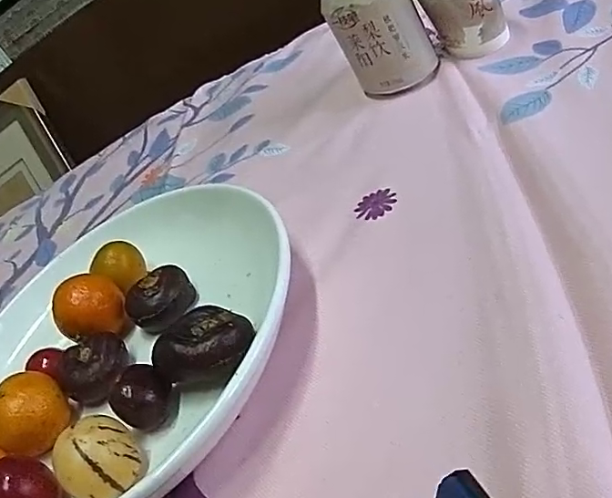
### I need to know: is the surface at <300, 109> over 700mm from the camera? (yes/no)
no

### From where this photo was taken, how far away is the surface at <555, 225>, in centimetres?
23.3cm

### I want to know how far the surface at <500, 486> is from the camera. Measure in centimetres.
16.3cm

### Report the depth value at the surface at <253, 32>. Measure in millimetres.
1084mm

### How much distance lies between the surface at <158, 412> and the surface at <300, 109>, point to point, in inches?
11.5in

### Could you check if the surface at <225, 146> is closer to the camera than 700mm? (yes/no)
yes

